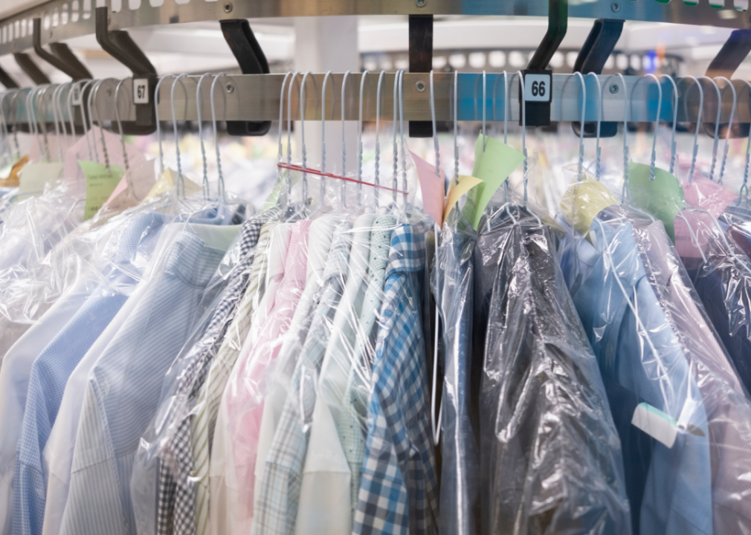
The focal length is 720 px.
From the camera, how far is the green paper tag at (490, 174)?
about 66.9 cm

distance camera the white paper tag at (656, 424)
about 53.6 cm

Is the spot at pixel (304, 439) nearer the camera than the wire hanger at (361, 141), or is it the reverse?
the spot at pixel (304, 439)

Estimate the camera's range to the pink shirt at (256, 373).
about 59.0 cm

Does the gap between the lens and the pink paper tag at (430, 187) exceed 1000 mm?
no

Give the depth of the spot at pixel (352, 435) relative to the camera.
about 55.4 cm

